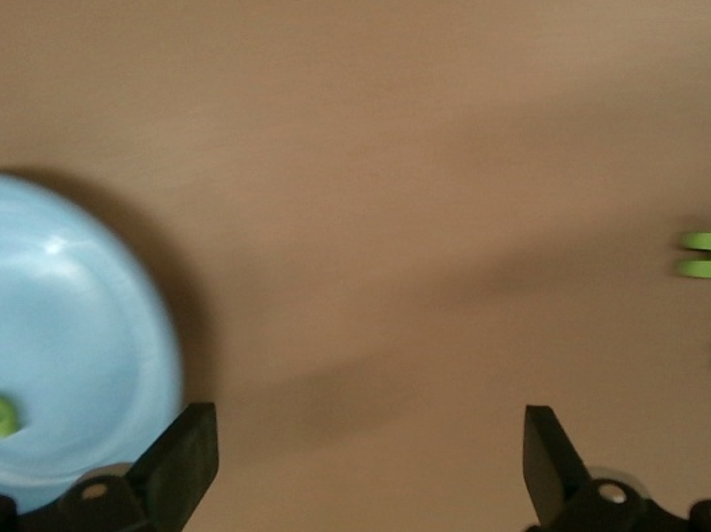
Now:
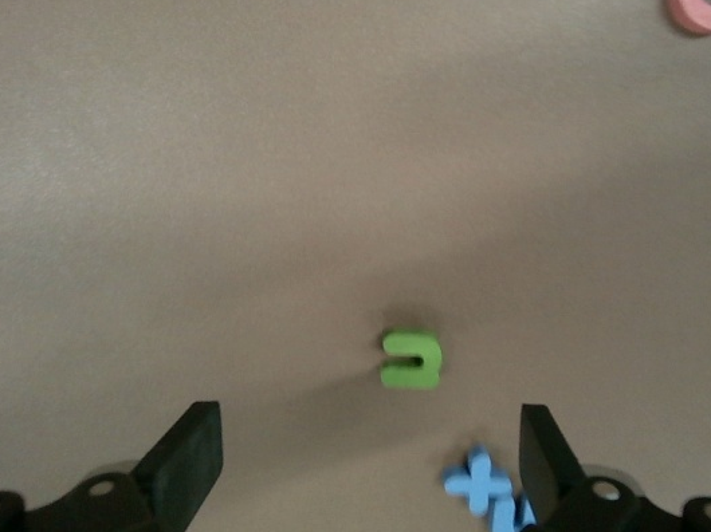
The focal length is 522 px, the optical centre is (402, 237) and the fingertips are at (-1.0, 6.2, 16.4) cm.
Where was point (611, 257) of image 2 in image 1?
out of view
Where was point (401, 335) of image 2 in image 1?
[706, 234]
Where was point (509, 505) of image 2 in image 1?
out of view
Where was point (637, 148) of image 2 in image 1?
out of view
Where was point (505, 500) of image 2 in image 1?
out of view
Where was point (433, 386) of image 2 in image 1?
out of view
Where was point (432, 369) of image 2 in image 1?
out of view
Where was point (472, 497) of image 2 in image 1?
out of view
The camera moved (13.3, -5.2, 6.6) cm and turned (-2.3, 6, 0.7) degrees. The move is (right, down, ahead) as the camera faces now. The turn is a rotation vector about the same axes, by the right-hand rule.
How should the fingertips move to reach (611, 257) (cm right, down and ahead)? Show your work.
Match in image 1: out of view, so can't triangulate
Depth by eye ~ 21.6 cm
Right of the camera = (x - centre x) * depth / focal length = (611 - 402) * 21.6 / 522 = 8.6 cm
Down from the camera = (y - centre y) * depth / focal length = (257 - 237) * 21.6 / 522 = 0.8 cm
From the fingertips = (right, down, depth) - fingertips = (8.6, 0.8, 21.6) - (-1.0, 6.2, 16.4) = (9.6, -5.4, 5.2) cm
Is that point where the fingertips would close? no
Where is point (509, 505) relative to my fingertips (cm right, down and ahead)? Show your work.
Match in image 1: out of view, so can't triangulate
Depth by eye ~ 23.1 cm
Right of the camera ~ 4.8 cm
Down from the camera ~ 12.0 cm
From the fingertips = (right, down, depth) - fingertips = (4.8, 12.0, 23.1) - (-1.0, 6.2, 16.4) = (5.8, 5.8, 6.7) cm
Is that point where the fingertips would close? no
